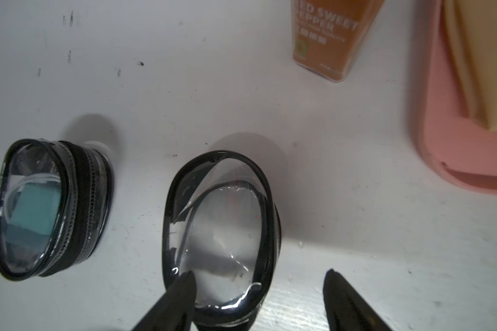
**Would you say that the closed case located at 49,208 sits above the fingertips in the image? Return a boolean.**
True.

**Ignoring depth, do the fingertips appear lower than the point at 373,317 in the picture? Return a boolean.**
False.

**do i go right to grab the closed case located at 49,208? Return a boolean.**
False

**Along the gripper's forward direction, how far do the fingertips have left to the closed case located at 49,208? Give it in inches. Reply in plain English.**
For the fingertips to be even with the closed case located at 49,208, the arm must advance 2.2 in.

